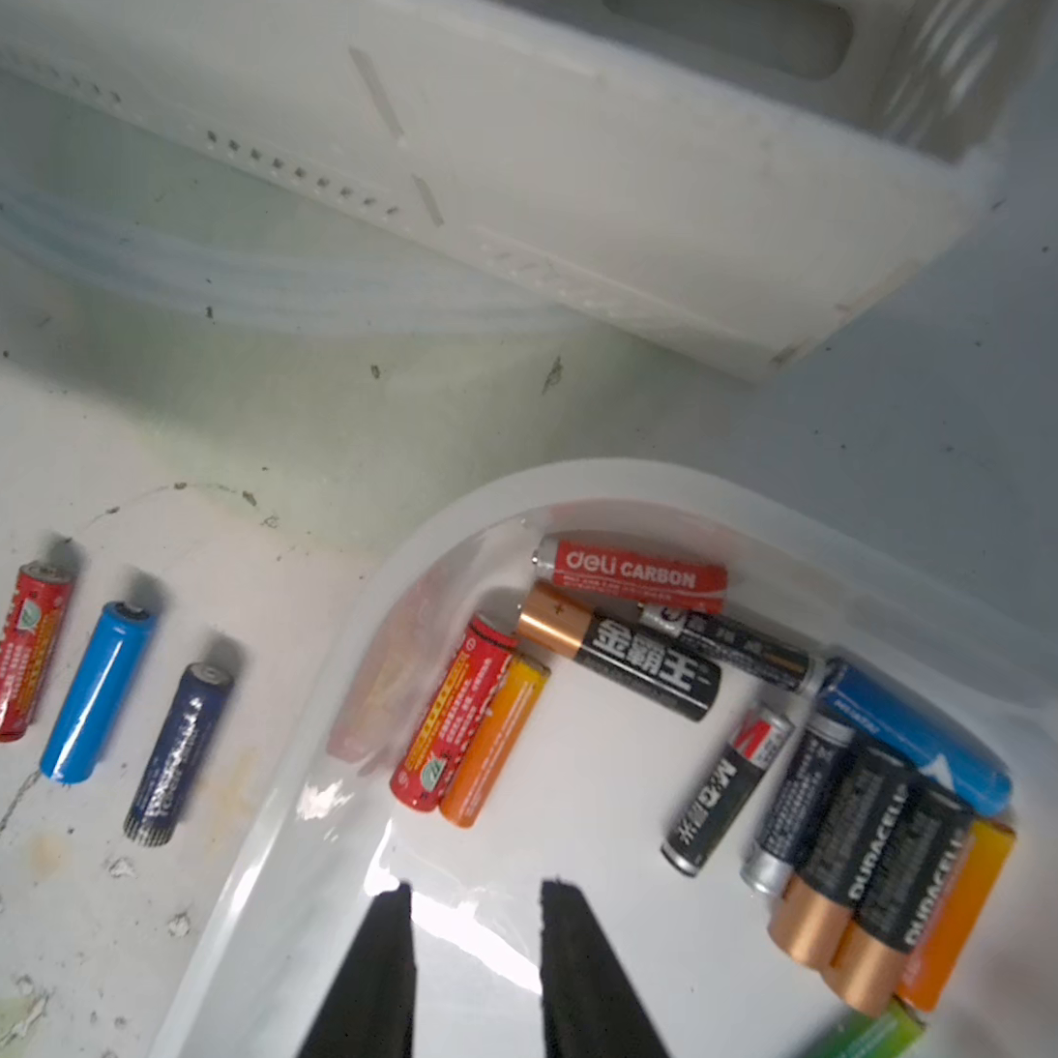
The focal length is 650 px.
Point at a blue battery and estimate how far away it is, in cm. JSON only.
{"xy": [119, 639], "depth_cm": 18.0}
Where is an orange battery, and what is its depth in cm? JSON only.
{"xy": [506, 717], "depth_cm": 15.9}
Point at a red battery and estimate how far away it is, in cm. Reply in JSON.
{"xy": [42, 591], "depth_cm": 18.6}
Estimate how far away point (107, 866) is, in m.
0.199
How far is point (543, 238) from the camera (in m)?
0.128
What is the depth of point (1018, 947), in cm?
15.1
